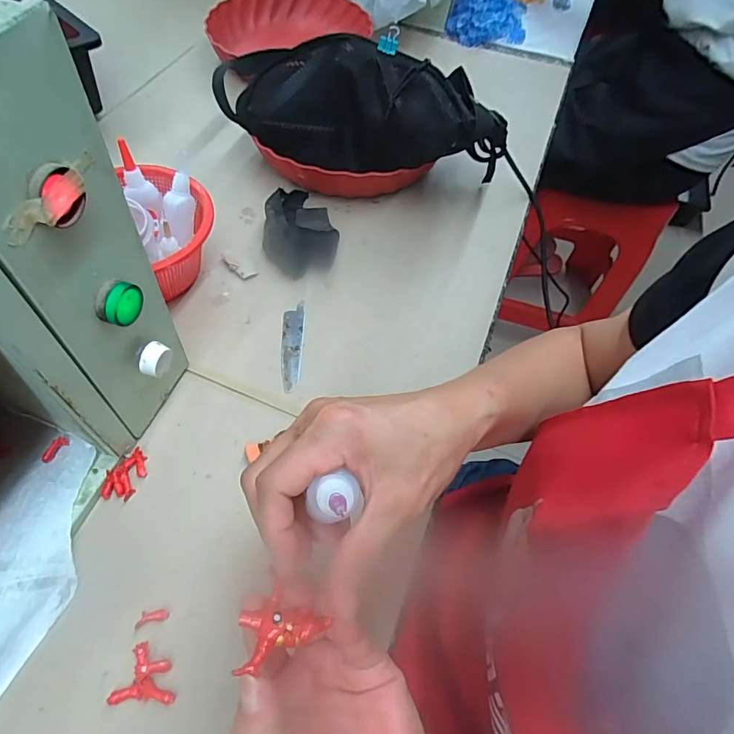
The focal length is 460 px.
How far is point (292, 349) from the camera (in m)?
0.454
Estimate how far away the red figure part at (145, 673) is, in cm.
30.7
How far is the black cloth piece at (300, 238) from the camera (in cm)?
51.2
